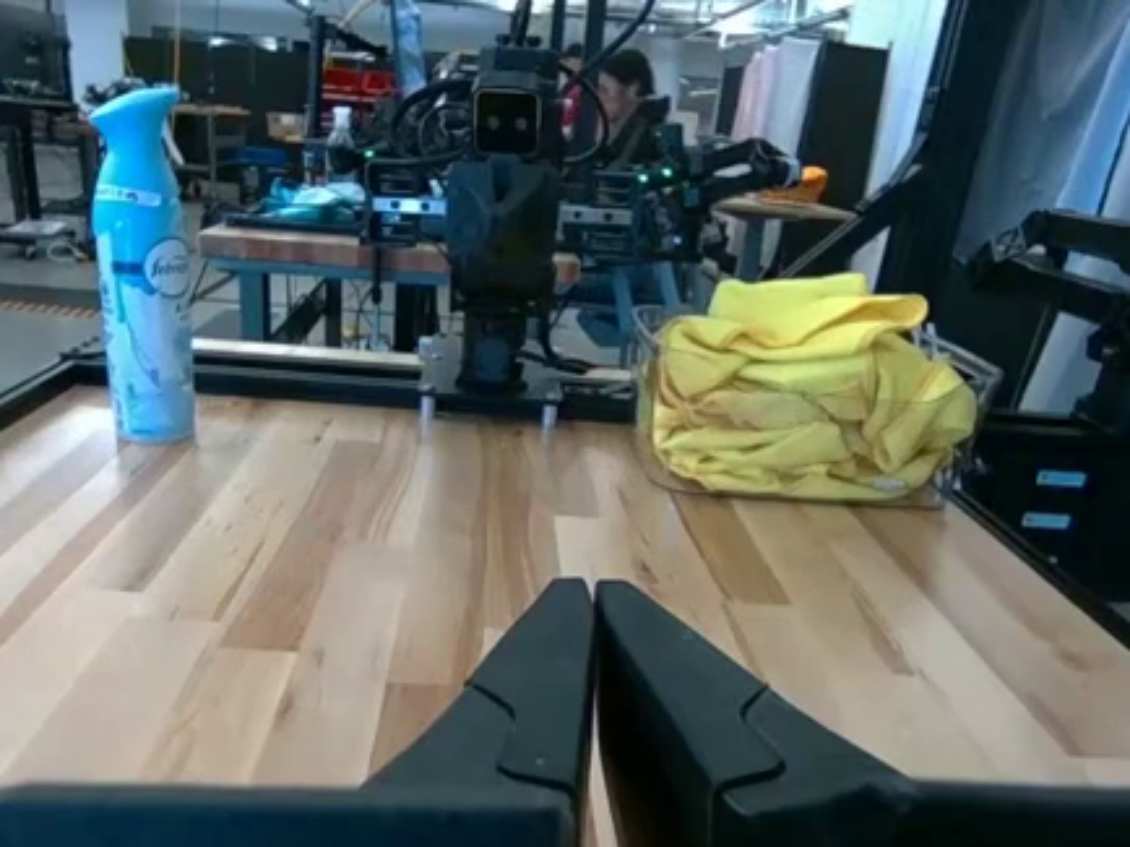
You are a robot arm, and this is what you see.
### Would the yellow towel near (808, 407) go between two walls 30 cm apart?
Yes.

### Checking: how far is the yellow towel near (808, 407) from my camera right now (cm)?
60 cm.

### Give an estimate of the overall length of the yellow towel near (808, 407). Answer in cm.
22 cm.

